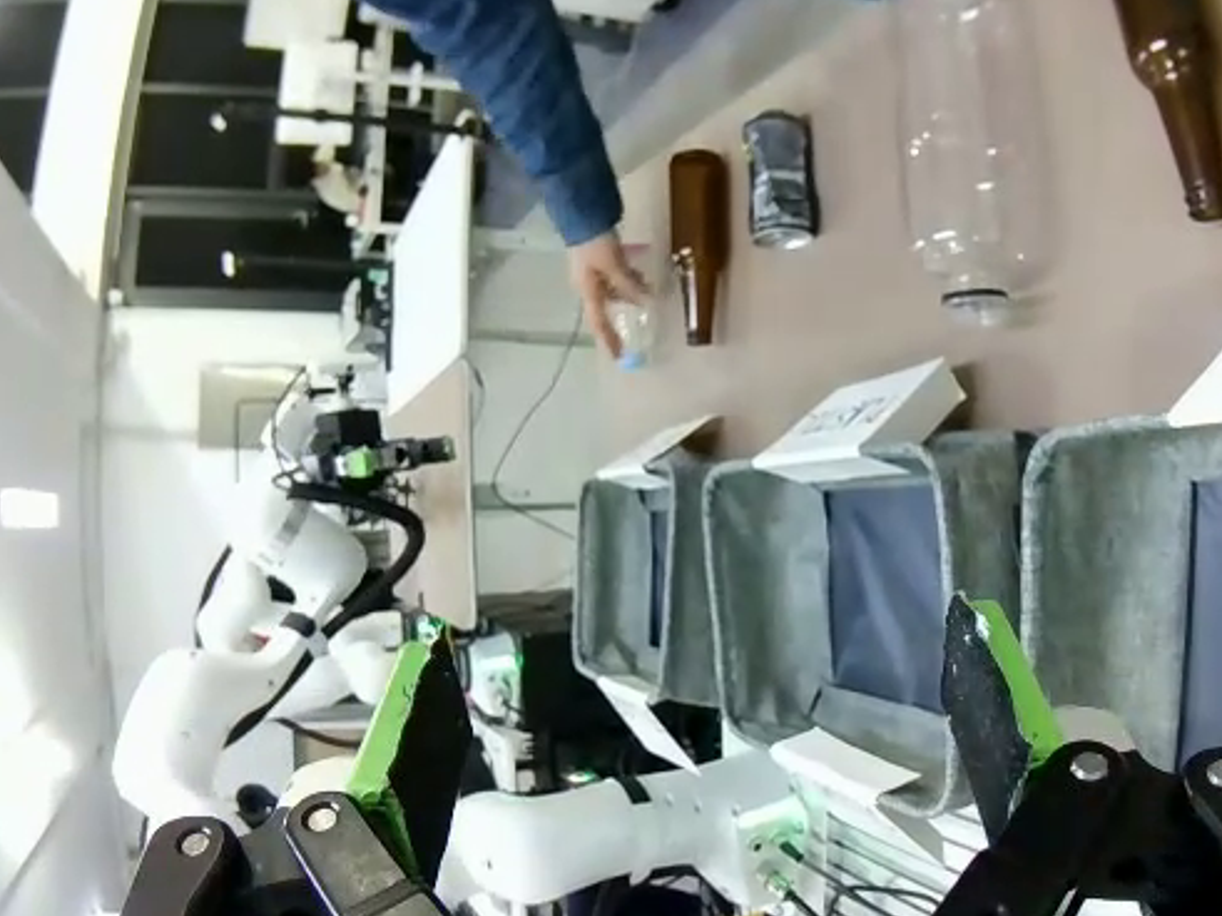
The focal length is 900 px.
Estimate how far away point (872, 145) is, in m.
0.684
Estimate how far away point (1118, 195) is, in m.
0.467
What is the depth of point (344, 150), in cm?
402.6
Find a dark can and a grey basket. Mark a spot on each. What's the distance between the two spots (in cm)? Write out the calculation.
Dark can: pixel (777, 145), depth ≈ 73.7 cm
Grey basket: pixel (767, 518), depth ≈ 71.8 cm
Difference in the image plane ≈ 31.2 cm
Depth difference = 73.7 - 71.8 = 1.9 cm
Distance = sqrt(difference in the image plane^2 + depth difference^2) = sqrt(31.2^2 + 1.9^2) = 31.3 cm
